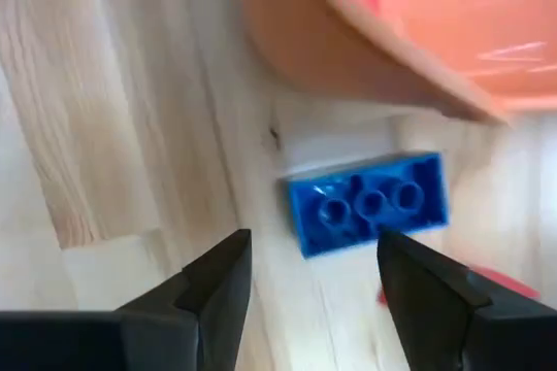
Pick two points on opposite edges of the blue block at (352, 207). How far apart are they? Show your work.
Physical size ≈ 7.4 cm
Endpoints: (294, 219), (445, 190)
Size in the image = √((445 − 294)² + (219 − 190)²) = 154 px
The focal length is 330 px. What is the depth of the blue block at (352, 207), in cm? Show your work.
Distance = focal length × physical size / size in the image = 330 × 7.4 / 154 = 15.9 cm
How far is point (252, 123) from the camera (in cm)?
14.8
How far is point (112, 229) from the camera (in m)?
0.15
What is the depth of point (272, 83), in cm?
14.7
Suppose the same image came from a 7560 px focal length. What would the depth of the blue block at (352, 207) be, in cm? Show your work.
Distance = focal length × physical size / size in the image = 7560 × 7.4 / 154 = 363.3 cm
